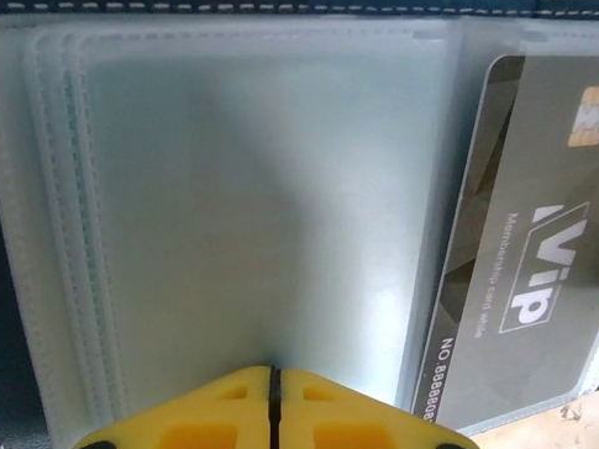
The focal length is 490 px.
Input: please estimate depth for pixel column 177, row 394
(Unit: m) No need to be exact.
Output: 0.09
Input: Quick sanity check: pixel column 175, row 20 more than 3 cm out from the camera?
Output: Yep.
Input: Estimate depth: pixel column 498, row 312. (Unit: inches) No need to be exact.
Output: 4
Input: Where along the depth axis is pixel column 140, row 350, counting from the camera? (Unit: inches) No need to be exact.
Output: 3
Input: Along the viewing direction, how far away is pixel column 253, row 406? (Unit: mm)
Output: 74
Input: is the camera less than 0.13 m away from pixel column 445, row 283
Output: Yep.
